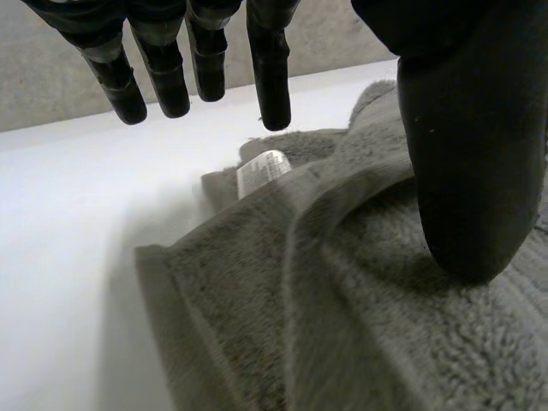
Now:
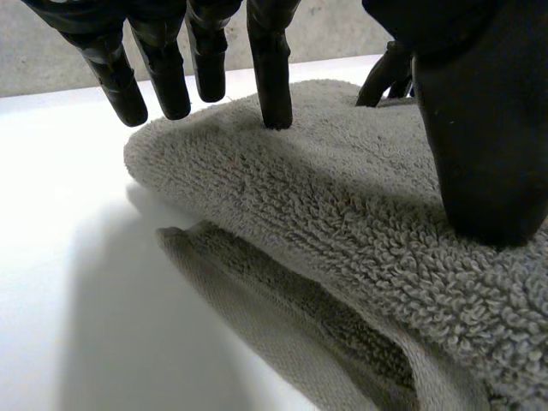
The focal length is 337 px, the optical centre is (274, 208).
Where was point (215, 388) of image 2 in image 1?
out of view
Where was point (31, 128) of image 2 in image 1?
[178, 134]
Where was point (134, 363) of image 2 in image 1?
out of view
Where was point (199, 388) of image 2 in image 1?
out of view
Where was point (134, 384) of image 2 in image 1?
out of view
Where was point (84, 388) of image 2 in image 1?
out of view
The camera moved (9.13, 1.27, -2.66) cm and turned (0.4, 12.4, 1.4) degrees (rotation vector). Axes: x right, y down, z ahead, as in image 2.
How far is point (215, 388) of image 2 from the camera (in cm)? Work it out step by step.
Same point in image 1: out of view, so can't triangulate
Depth by eye: about 16.6 cm
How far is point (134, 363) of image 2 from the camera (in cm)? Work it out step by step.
Same point in image 1: out of view, so can't triangulate
Depth by eye: about 17.5 cm
